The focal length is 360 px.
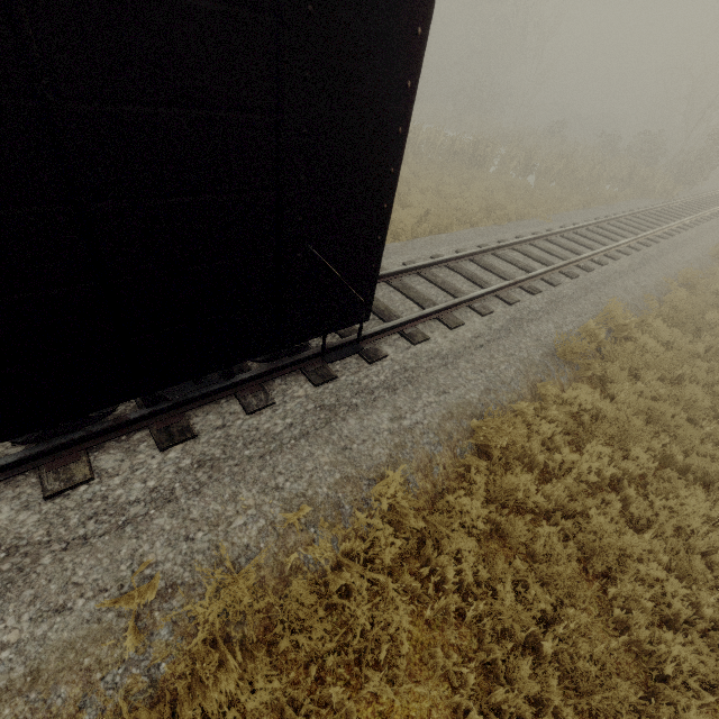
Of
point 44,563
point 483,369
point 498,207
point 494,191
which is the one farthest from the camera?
point 494,191

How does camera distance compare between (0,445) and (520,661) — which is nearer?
(520,661)

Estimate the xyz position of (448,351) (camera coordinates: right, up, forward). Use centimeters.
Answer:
(161, 15, 650)

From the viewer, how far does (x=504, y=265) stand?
9.78 metres

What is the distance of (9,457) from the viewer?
11.6 feet

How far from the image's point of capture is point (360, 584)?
146 inches

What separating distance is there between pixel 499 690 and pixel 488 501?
213 centimetres

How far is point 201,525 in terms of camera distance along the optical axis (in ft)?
12.1

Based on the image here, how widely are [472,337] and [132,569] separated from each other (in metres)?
6.07

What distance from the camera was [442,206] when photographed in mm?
14133

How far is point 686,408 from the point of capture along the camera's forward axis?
22.3 feet

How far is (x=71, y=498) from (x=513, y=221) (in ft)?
51.1

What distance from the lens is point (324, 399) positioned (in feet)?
16.7

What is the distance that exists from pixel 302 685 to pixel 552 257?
37.8 feet

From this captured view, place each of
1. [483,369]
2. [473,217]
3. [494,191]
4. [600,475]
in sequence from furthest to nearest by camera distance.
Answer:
[494,191] > [473,217] > [483,369] > [600,475]

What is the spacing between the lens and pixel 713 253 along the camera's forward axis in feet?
47.1

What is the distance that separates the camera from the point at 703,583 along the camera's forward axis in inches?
178

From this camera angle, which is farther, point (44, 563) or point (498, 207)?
point (498, 207)

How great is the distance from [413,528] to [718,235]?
72.9 feet

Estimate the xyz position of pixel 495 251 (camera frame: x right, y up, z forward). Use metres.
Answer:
(3.90, 3.10, 10.28)

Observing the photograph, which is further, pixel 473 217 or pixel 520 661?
pixel 473 217

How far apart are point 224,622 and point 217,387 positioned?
252cm

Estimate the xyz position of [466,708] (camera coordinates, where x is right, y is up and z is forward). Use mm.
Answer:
(980, -3186, 3283)
